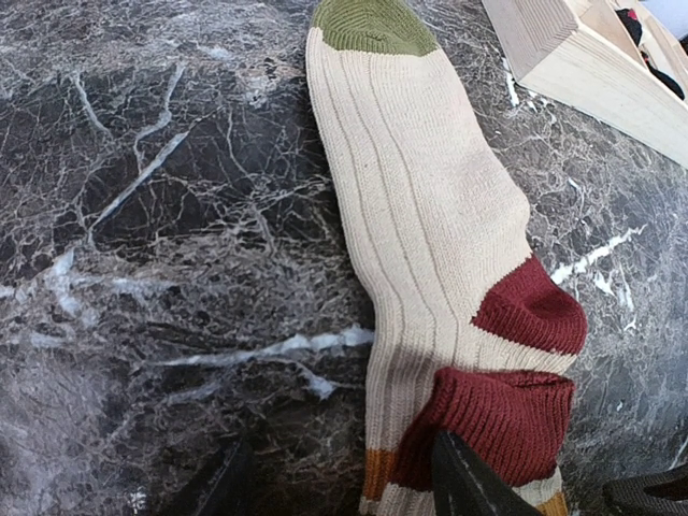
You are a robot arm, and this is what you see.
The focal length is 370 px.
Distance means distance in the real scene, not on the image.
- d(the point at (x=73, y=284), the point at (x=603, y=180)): 264 mm
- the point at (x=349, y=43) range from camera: 133 mm
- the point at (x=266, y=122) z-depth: 124 mm
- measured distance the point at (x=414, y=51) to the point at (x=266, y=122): 78 mm
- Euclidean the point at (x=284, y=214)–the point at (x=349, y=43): 79 mm
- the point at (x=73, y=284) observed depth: 93 mm
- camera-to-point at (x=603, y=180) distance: 179 mm
